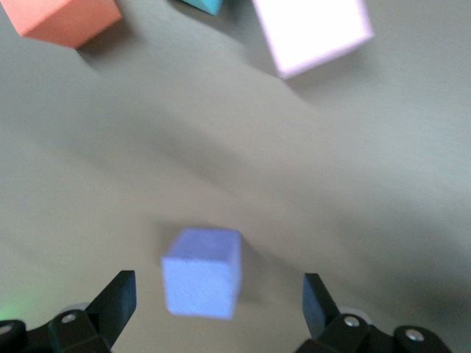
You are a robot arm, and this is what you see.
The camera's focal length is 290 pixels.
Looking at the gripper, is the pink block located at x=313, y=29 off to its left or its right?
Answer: right
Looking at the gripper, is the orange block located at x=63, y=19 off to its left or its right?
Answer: left
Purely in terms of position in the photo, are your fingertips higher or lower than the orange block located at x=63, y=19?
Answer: lower
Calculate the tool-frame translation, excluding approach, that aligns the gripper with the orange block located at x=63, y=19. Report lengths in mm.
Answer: left by 126 mm, then up by 182 mm
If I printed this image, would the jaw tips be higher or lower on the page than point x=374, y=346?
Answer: higher
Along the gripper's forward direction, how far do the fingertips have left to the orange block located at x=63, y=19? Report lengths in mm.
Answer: about 73 mm
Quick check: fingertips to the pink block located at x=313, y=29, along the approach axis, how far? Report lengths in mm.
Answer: about 32 mm
